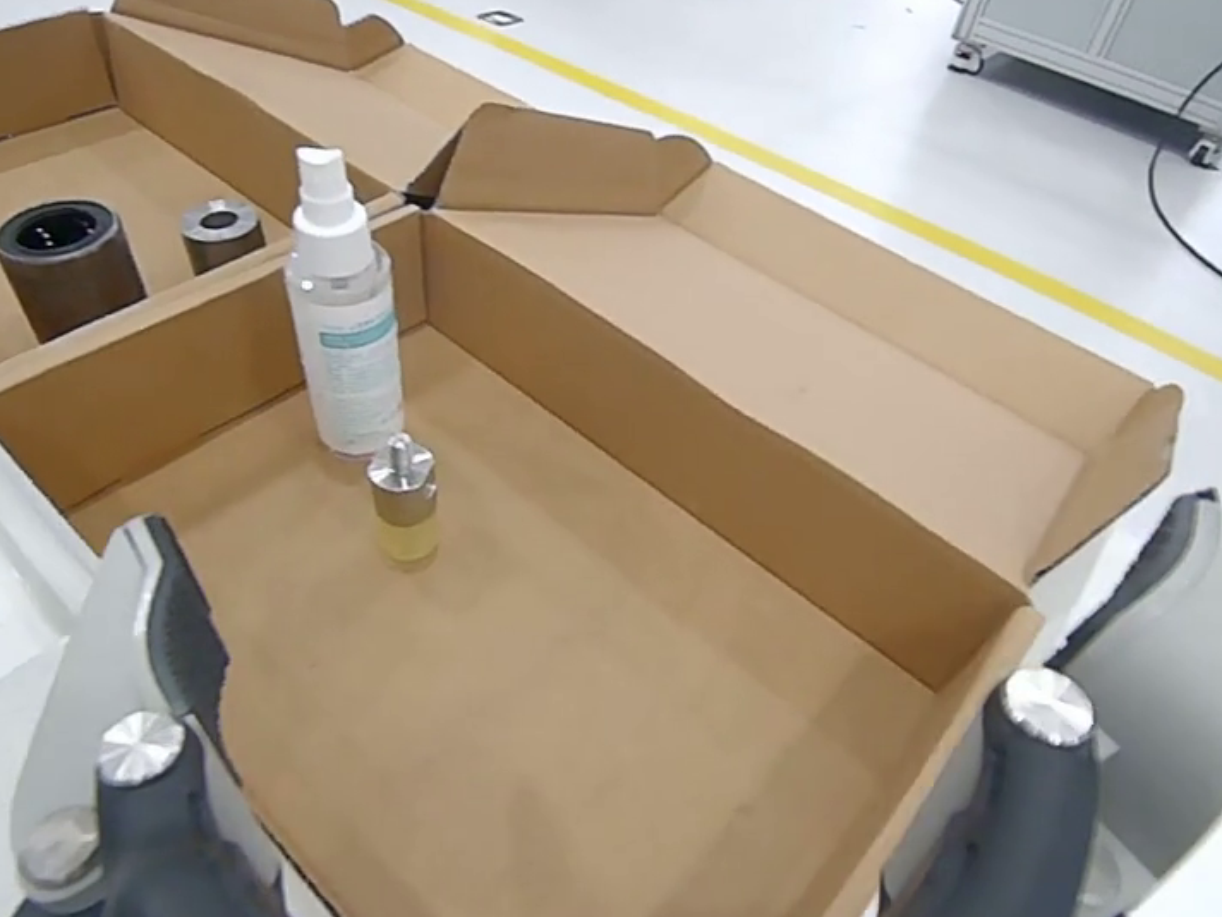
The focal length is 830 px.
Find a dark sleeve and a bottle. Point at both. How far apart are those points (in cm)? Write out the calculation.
Dark sleeve: at (67, 270), depth ≈ 34.5 cm
Bottle: at (342, 315), depth ≈ 31.6 cm
Offset in the image plane ≈ 13.2 cm
Depth offset = 34.5 - 31.6 = 2.9 cm
Distance = √(offset in the image plane² + depth offset²) = √(13.2² + 2.9²) = 13.5 cm
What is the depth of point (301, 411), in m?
0.391
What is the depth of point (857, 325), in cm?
50.1
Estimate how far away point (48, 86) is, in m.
0.526
